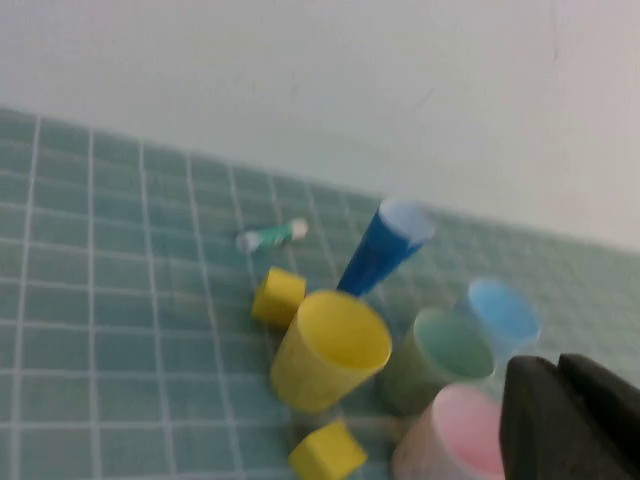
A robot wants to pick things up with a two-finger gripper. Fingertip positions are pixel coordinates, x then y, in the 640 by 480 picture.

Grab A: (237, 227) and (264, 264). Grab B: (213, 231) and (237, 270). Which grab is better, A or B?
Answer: A

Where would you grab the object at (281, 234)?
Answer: [[263, 227], [283, 254]]

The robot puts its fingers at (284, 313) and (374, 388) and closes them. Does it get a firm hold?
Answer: Yes

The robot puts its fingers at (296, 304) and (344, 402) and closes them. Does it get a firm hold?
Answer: Yes

